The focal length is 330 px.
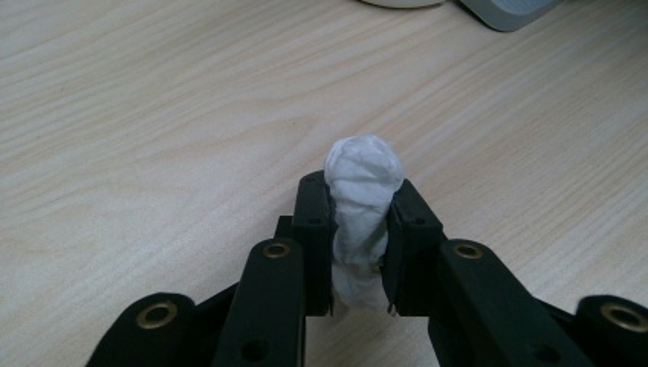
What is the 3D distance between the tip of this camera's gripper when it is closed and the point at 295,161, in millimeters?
32

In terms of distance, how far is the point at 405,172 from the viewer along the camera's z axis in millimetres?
130

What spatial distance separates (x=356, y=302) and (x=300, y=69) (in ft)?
0.363

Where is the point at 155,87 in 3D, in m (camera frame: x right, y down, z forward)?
(-0.077, -0.044, 0.150)

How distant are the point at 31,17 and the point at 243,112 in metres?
0.136

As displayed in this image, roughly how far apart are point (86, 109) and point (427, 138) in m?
0.148

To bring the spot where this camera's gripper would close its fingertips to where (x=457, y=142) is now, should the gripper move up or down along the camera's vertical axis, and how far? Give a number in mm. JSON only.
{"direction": "up", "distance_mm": 24}

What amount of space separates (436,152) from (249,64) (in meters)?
0.094

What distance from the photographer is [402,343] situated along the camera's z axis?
101mm

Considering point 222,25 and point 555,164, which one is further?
point 222,25

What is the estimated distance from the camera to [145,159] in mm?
132

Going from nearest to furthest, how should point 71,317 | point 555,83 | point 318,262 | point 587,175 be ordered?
point 318,262
point 71,317
point 587,175
point 555,83

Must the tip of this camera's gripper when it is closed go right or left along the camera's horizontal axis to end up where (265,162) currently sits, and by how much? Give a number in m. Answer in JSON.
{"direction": "left", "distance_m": 0.033}

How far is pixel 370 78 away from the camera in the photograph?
15.3 cm

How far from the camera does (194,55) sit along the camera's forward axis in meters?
0.160

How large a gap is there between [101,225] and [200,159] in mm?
42

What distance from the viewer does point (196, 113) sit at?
0.470 feet

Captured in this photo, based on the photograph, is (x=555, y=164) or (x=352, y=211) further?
(x=555, y=164)

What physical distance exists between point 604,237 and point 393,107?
9.2 cm

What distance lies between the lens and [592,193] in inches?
4.95

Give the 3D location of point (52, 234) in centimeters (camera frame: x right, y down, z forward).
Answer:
(-9.7, 1.8, 11.8)

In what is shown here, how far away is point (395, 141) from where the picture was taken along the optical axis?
13.7cm

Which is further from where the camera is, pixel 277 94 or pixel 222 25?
pixel 222 25

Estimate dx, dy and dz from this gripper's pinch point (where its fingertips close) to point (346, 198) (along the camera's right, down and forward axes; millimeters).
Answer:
(-4, -4, -23)

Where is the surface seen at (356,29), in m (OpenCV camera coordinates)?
(0.017, -0.079, 0.169)

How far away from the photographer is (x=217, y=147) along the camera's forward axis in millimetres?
135

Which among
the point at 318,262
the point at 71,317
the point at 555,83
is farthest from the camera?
the point at 555,83
